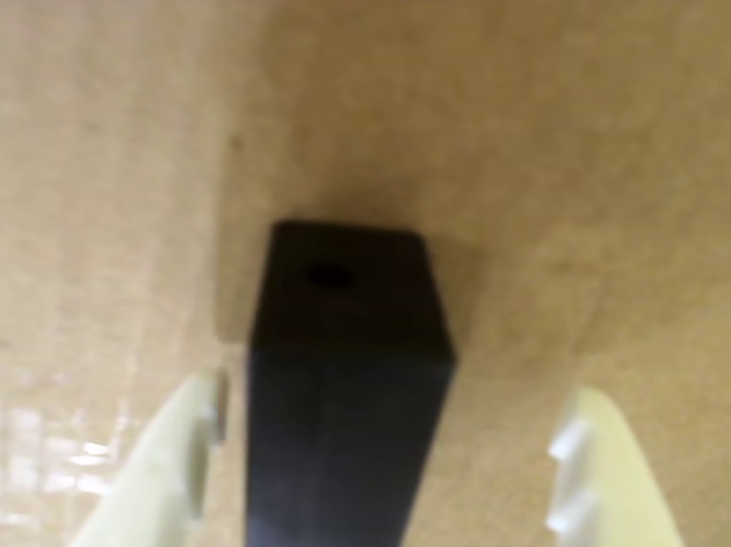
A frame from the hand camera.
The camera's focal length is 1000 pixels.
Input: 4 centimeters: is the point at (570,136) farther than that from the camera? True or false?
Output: True.
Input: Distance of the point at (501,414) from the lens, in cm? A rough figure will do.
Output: 12 centimeters.
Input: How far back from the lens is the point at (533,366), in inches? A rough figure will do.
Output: 5 inches.
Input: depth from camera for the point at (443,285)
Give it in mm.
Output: 107 millimeters.
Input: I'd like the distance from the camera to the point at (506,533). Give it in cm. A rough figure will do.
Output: 14 centimeters.
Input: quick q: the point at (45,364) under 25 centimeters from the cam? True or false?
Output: True.
